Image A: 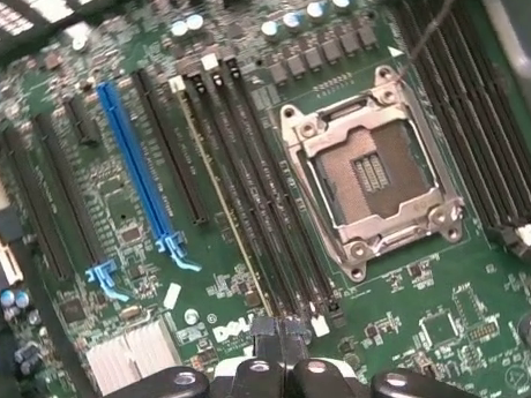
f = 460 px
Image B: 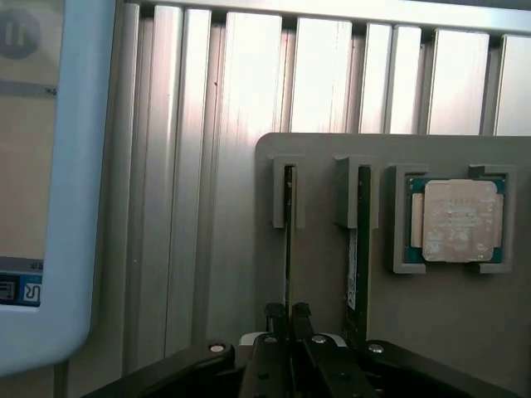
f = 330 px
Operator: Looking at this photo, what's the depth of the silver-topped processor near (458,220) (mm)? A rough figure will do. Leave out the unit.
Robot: 170
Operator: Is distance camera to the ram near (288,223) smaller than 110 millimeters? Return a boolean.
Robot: false
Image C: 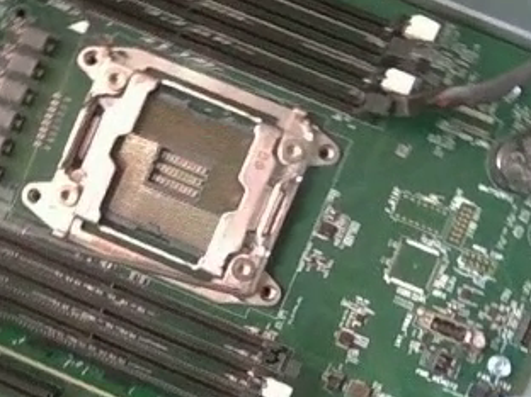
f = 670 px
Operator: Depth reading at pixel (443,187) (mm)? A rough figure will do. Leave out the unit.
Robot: 258
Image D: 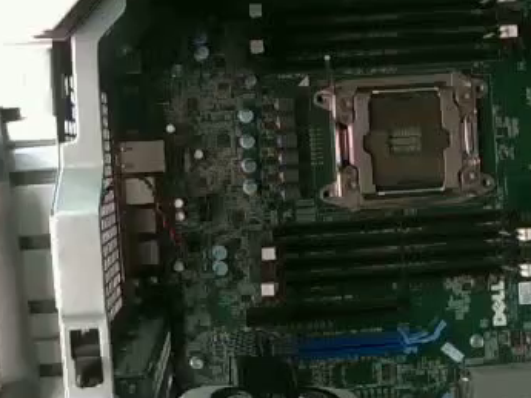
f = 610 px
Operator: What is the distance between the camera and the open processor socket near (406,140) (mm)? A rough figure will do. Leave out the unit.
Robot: 358
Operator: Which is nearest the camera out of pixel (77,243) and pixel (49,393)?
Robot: pixel (77,243)
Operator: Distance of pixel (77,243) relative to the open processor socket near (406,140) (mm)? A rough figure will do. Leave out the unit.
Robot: 219
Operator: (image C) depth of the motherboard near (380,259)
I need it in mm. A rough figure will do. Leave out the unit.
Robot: 255
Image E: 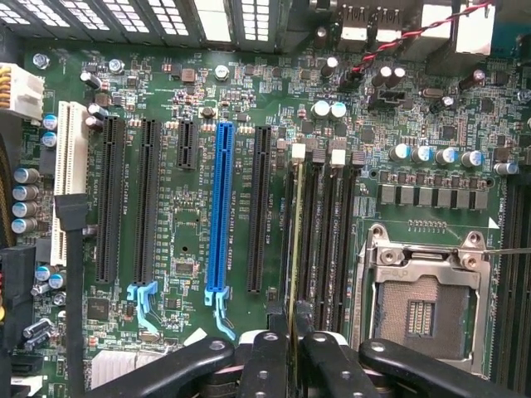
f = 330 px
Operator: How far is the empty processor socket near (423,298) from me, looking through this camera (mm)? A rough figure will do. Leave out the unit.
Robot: 183
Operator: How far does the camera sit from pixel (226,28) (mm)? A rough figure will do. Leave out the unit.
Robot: 160
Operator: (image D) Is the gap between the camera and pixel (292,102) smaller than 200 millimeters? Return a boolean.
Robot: false
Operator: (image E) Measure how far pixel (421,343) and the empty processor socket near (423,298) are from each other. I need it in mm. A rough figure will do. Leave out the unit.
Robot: 26
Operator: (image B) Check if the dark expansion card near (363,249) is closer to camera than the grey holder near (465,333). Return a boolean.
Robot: true
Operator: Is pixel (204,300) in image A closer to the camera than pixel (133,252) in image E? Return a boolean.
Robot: false
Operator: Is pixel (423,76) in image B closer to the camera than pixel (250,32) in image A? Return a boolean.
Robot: true
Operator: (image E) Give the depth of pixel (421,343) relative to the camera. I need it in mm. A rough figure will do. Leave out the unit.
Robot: 184
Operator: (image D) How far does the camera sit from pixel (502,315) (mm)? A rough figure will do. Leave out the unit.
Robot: 372
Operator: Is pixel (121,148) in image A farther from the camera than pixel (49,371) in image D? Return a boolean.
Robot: false
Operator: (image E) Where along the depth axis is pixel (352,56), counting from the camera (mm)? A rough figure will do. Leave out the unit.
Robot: 182
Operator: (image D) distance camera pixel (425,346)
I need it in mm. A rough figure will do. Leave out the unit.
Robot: 369
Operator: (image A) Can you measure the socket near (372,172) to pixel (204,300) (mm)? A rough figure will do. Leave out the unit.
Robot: 116
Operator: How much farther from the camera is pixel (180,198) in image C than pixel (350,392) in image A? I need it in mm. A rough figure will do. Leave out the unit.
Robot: 149
